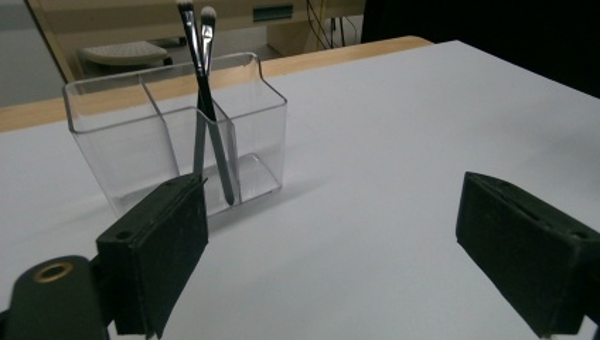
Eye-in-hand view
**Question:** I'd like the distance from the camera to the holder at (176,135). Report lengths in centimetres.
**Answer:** 18

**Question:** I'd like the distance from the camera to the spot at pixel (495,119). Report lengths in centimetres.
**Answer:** 39

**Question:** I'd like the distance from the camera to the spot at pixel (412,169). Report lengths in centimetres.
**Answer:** 31

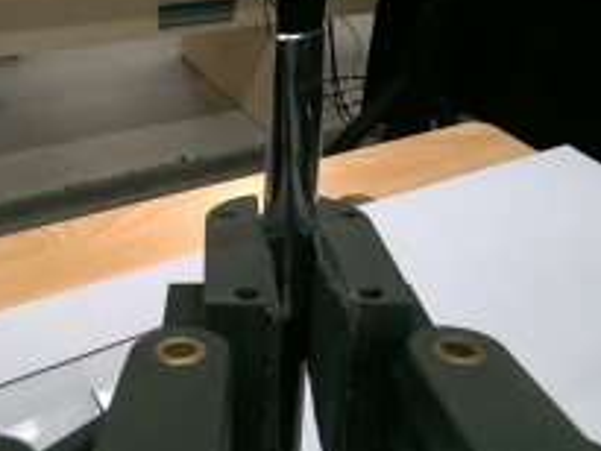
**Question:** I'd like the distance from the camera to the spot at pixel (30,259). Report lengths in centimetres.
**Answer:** 44

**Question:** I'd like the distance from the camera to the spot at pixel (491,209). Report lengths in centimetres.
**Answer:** 56

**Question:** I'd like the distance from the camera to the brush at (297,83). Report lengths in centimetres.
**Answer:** 9

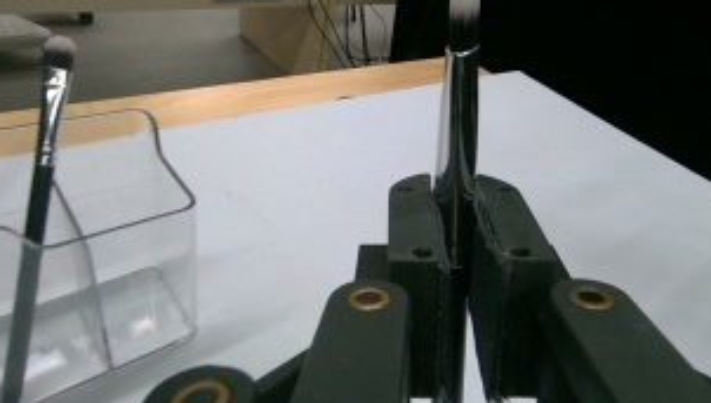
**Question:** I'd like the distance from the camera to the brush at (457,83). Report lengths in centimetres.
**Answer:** 9

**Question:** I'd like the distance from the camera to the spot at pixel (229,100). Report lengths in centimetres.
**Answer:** 51

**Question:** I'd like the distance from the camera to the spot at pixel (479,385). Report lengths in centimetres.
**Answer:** 27

